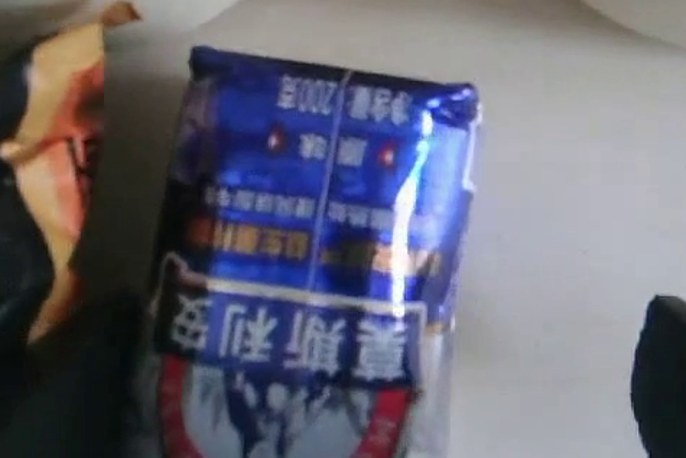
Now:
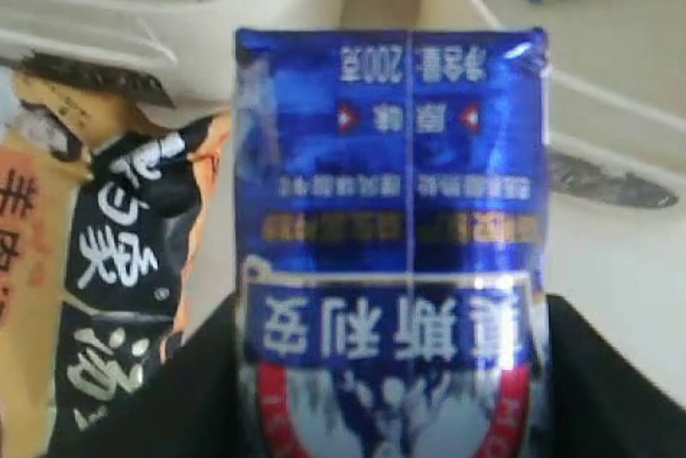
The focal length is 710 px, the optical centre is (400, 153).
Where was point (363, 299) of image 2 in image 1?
moved
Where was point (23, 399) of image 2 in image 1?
out of view
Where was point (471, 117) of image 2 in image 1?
moved
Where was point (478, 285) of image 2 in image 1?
moved
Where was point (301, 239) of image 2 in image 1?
moved
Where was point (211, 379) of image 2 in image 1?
on the gripper
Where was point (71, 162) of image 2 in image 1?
out of view
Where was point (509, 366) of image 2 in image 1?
moved
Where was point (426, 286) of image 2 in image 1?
moved
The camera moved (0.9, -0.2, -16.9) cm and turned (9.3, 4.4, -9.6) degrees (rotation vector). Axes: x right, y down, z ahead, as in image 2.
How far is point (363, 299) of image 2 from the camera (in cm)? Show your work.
In image 1: it moved, so can't triangulate
Depth by eye ≈ 8.4 cm
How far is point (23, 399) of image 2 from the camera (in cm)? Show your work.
In image 1: out of view, so can't triangulate
Depth by eye ≈ 24.7 cm
